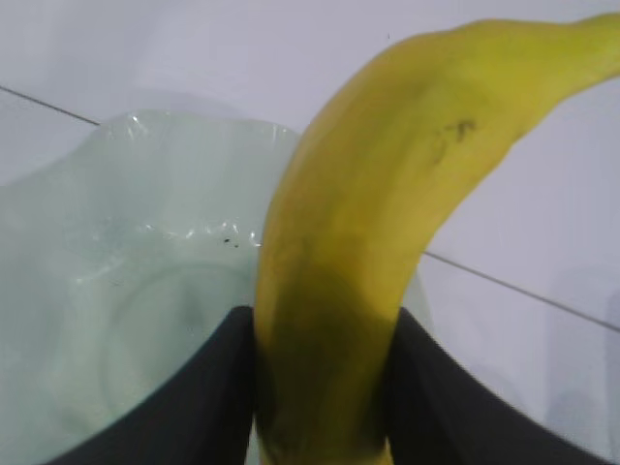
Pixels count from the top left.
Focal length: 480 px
(1) depth from camera for the point at (126, 295)
Use inches. No need to be exact. Tell me briefly.
Solution: 9 in or so.
(2) depth from camera for the point at (106, 273)
Use inches. No need to be exact. Tell me briefly.
Solution: 9 in or so.
(3) depth from camera for the point at (571, 413)
Use inches. No need to be exact. Tell me briefly.
Solution: 14 in or so.
(4) depth from camera for the point at (286, 134)
Use inches. No need to be exact. Tell me briefly.
Solution: 10 in or so.
(5) depth from camera for the point at (584, 420)
Use inches. No need to be exact. Tell me briefly.
Solution: 14 in or so.
(6) depth from camera for the point at (256, 21)
Use inches. No need to be exact. Tell me briefly.
Solution: 12 in or so.
